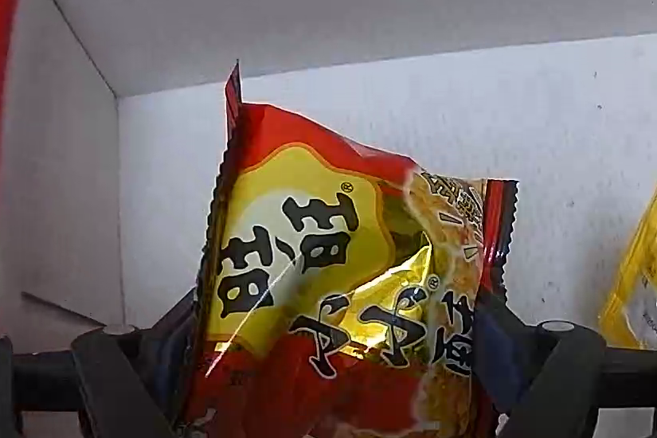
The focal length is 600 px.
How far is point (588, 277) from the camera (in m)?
0.211
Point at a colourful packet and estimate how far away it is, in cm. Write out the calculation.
Position in the image: (346, 260)
Endpoints: (202, 263), (476, 292)
Span in the image = sqrt((476 - 202)^2 + (292 - 263)^2) = 276 px
Actual span: about 6.2 cm
Distance from the camera = focal length * actual span / span in the image = 600 * 6.2 / 276 = 13.5 cm
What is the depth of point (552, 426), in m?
0.069
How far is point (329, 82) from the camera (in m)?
0.243
